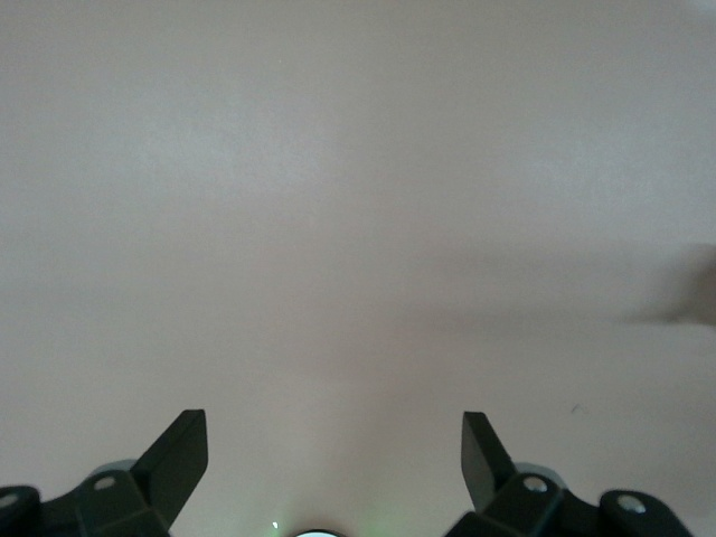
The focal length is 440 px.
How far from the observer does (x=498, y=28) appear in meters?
0.57

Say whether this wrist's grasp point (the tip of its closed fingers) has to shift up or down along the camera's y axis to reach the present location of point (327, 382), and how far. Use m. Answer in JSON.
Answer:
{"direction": "down", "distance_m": 0.105}

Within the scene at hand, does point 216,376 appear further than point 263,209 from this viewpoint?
Yes

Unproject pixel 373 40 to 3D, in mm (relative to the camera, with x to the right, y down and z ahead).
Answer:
(15, -311, 576)

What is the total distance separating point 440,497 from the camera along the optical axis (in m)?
0.70

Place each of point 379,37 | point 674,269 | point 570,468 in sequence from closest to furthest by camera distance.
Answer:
1. point 379,37
2. point 674,269
3. point 570,468

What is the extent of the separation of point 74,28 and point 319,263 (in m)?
0.46

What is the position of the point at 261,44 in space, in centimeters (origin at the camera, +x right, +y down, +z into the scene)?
(-13.5, -30.8, 57.9)

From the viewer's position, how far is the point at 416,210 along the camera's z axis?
618 millimetres

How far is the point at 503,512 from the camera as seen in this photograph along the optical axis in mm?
95

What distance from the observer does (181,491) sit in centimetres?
13.2

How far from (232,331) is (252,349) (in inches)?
1.60

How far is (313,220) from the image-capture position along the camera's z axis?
2.040 ft

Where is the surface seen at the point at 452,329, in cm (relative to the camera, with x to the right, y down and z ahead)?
(13.6, 8.4, 64.9)

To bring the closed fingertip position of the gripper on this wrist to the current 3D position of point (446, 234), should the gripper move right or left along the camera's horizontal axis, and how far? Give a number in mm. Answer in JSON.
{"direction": "right", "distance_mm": 133}

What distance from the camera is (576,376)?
659 millimetres

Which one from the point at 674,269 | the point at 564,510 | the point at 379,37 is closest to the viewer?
the point at 564,510

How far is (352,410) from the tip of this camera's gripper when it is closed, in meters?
0.53

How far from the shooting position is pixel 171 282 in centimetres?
64.2

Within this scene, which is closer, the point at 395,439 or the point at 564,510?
the point at 564,510

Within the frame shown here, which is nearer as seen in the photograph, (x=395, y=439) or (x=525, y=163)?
(x=525, y=163)

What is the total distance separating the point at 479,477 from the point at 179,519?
764mm

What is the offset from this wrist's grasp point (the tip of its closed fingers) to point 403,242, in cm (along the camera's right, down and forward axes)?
(7.0, -10.7, 46.2)

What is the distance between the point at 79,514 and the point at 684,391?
0.80m

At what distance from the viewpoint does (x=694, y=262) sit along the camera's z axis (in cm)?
62.5

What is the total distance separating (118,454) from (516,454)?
0.64 m

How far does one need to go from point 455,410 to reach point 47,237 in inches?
26.17
